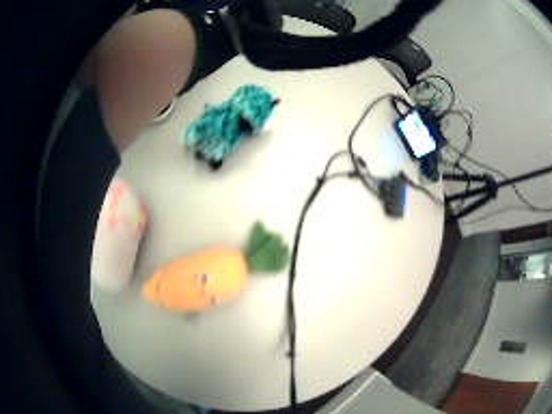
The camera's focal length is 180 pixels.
- Is the surface at <376, 141> or the surface at <216, 348> the nearer one?
= surface at <216, 348>
- distance from camera to the surface at <378, 147> (m)?
= 0.293
- If you measured straight from the surface at <320, 229> to the surface at <389, 212> with a ruler, what would you get (m)?
= 0.132
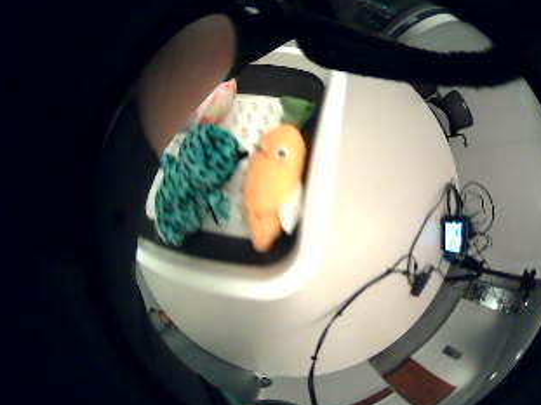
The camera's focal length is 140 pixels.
- distance from camera to the surface at <350, 132> (m)?
= 0.232
- If you measured straight from the surface at <246, 299> to the surface at <383, 223> with a ruler, what would you get (m)?
= 0.314
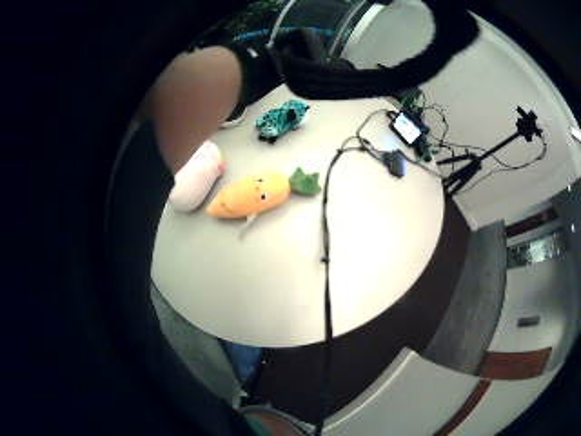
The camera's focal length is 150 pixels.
- distance from camera to the surface at <324, 184> (m)?
= 0.301
- If you measured straight from the surface at <325, 124> to the surface at <276, 231> with a ruler, what would you get (m)?
= 0.323
